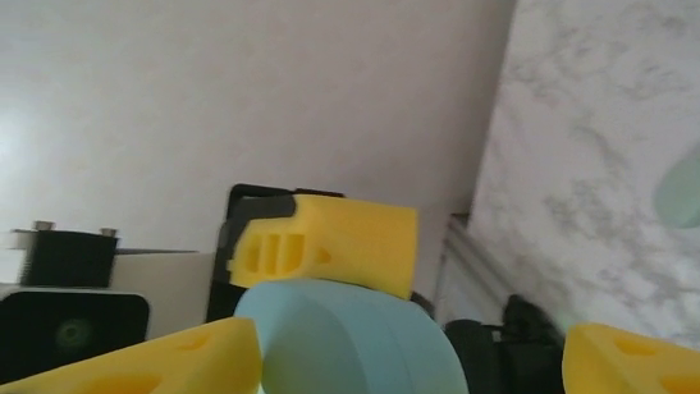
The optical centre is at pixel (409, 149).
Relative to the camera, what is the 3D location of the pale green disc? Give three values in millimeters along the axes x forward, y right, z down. 392, 222, 28
